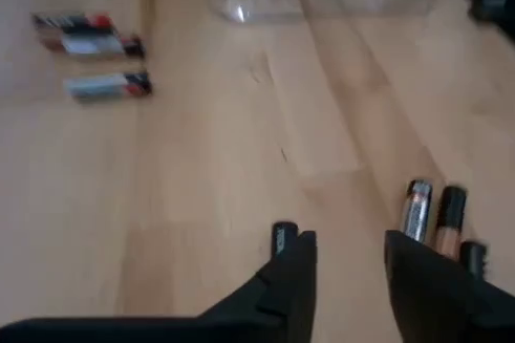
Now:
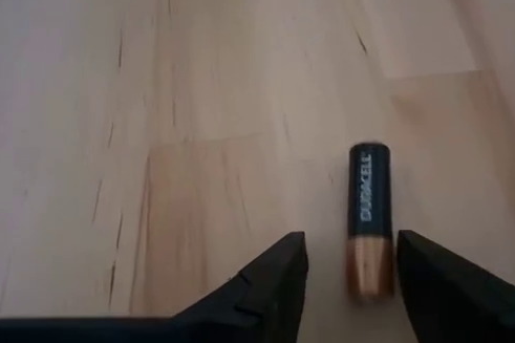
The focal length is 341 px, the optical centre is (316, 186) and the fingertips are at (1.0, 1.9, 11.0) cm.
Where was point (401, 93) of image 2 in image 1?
[310, 186]
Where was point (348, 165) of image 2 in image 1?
[271, 236]
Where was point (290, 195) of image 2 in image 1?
[231, 260]
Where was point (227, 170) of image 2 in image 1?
[186, 245]
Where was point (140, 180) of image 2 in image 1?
[121, 255]
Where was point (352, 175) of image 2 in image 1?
[273, 243]
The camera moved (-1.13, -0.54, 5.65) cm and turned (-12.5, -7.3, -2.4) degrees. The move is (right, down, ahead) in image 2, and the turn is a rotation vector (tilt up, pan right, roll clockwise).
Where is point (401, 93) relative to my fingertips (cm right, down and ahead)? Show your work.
Match in image 1: (310, 186)
Lens distortion: small
Corrected for the turn = (310, 186) rotated by (12.5, 7.3, 2.4) degrees = (356, 111)
Parallax in x = 356 - 401 = -45 px
Pixels from centre = 356 - 316 = 40 px
Depth = (focal length * move right - pixels from centre * move ahead) / parallax = (341 * (-1.13) - 40 * 5.65) / (-45) = (-385.33 - 226) / (-45) = -611.33 / (-45) = 13.6 cm
Right of the camera = (x - centre x) * depth / focal length = (401 - 316) * 13.6 / 341 = 3.4 cm
Down from the camera = (y - centre y) * depth / focal length = (93 - 186) * 13.6 / 341 = -3.7 cm
From the fingertips = (right, down, depth) - fingertips = (3.4, -3.7, 13.6) - (1.0, 1.9, 11.0) = (2.4, -5.6, 2.6) cm
Between the fingers? no
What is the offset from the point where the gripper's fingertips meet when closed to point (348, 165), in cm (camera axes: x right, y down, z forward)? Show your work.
Match in image 1: (271, 236)
Lens distortion: small
Corrected for the turn = (271, 236) rotated by (12.5, 7.3, 2.4) degrees = (315, 160)
Parallax in x = 315 - 348 = -33 px
Pixels from centre = 315 - 316 = -1 px
Depth = (focal length * move right - pixels from centre * move ahead) / parallax = (341 * (-1.13) - (-1) * 5.65) / (-33) = (-385.33 - (-5.65)) / (-33) = -379.68 / (-33) = 11.5 cm
Right of the camera = (x - centre x) * depth / focal length = (348 - 316) * 11.5 / 341 = 1.1 cm
Down from the camera = (y - centre y) * depth / focal length = (165 - 186) * 11.5 / 341 = -0.7 cm
From the fingertips = (right, down, depth) - fingertips = (1.1, -0.7, 11.5) - (1.0, 1.9, 11.0) = (0.1, -2.6, 0.5) cm
Between the fingers? no
